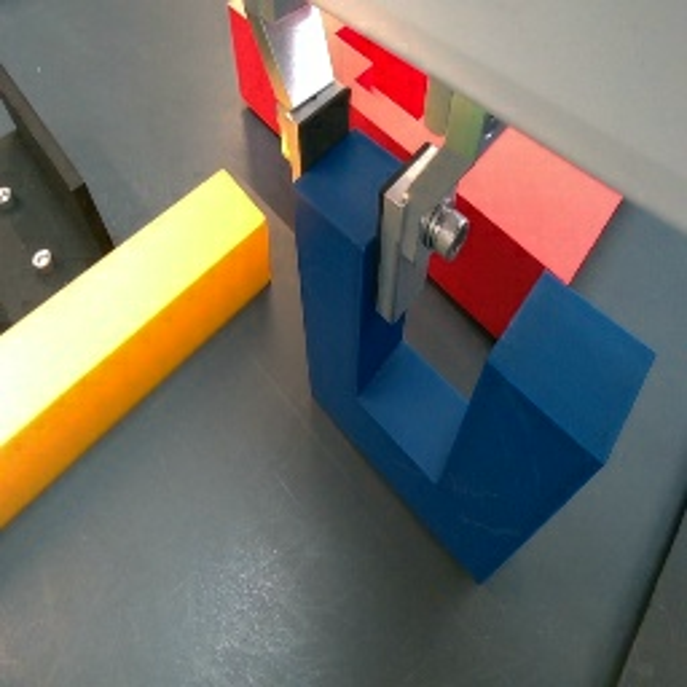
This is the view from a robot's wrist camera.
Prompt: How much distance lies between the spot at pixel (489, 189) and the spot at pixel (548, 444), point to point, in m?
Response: distance from the spot at pixel (489, 189) to the spot at pixel (548, 444) is roughly 0.12 meters

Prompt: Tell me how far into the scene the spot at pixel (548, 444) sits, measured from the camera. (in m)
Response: The depth at the spot at pixel (548, 444) is 0.11 meters.

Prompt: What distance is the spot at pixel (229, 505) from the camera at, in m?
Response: The depth of the spot at pixel (229, 505) is 0.19 meters.

